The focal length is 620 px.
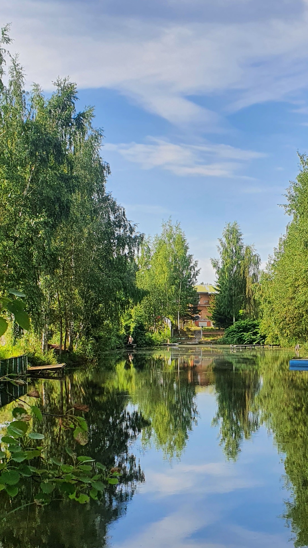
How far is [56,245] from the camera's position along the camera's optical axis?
25241mm

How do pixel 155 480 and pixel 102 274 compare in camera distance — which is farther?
pixel 102 274

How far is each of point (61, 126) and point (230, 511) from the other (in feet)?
78.0

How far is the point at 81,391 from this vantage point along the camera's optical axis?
2028 cm

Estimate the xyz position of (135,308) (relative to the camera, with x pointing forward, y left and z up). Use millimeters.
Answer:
(60552, 1799, -3455)

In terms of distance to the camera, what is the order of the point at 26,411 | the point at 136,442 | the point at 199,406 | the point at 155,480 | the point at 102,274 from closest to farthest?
the point at 26,411
the point at 155,480
the point at 136,442
the point at 199,406
the point at 102,274

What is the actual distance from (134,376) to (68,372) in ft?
10.00

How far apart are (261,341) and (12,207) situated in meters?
44.7

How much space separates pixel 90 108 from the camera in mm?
34640

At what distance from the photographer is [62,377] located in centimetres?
2526

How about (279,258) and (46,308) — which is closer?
(46,308)

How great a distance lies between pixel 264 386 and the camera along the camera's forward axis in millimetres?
23310

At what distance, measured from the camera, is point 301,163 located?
39.6 meters

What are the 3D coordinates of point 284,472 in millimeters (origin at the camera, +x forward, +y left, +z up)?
(9970, -2194, -3341)

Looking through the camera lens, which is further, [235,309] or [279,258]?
[235,309]

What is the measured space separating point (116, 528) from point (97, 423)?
6.76m

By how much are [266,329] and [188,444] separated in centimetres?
3944

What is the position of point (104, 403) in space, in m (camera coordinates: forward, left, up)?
(17.73, 1.45, -3.74)

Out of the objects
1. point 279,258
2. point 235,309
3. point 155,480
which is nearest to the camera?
point 155,480

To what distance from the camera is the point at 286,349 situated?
170 feet

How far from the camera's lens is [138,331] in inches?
2405

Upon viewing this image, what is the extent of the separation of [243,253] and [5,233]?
54.4 m

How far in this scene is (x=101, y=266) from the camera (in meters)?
32.5
